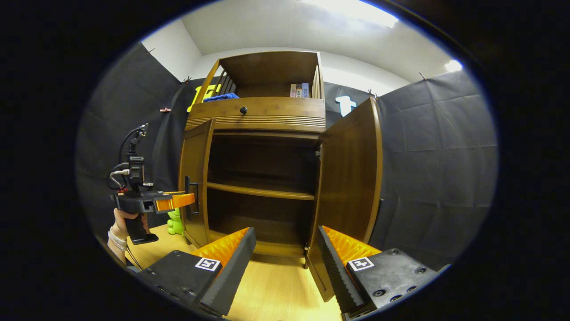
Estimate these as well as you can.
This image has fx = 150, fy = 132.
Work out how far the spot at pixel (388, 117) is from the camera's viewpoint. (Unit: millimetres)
898 millimetres
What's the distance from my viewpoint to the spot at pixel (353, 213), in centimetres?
20.1 centimetres
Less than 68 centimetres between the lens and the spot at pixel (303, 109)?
Yep
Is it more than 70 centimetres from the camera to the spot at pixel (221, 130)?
Nope
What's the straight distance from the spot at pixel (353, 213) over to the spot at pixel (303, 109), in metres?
0.406 metres
